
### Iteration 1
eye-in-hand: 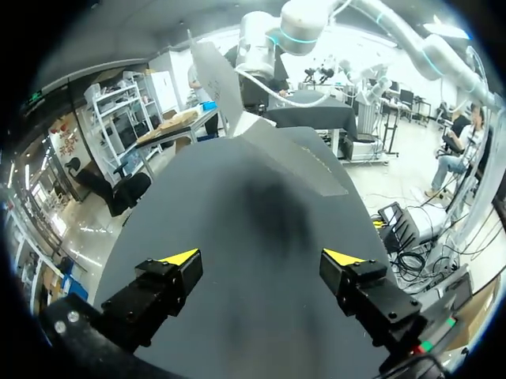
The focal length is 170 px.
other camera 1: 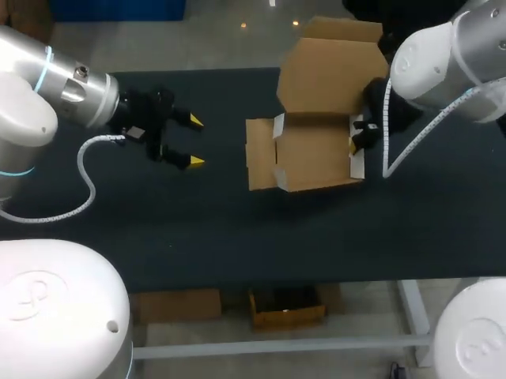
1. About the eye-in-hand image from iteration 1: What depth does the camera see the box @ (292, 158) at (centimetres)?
15.7

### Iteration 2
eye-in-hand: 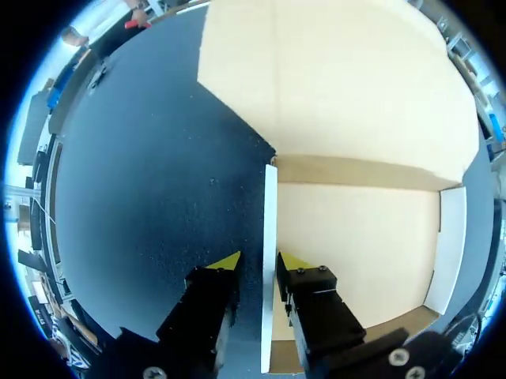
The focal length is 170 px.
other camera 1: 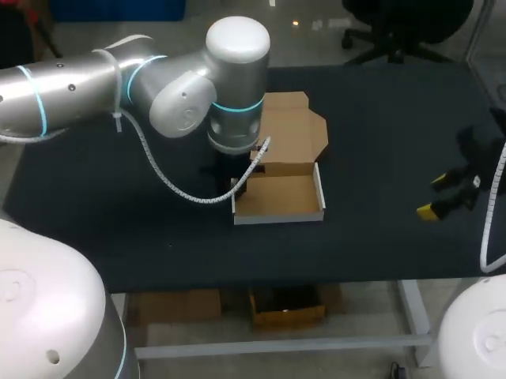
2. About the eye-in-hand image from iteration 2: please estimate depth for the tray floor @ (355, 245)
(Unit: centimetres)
11.2
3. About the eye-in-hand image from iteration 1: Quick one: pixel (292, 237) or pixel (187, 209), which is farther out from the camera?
pixel (187, 209)
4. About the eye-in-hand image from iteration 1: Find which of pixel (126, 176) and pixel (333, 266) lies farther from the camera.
pixel (126, 176)
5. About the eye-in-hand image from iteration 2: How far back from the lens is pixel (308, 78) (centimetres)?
12.7
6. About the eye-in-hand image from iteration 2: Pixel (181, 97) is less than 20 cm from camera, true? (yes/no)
Yes
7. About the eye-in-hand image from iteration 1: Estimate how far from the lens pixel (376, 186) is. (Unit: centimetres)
139.2
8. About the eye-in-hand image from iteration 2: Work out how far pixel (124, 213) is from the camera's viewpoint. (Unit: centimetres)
12.8
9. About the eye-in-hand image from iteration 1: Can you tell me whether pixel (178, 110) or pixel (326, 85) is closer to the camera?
pixel (326, 85)
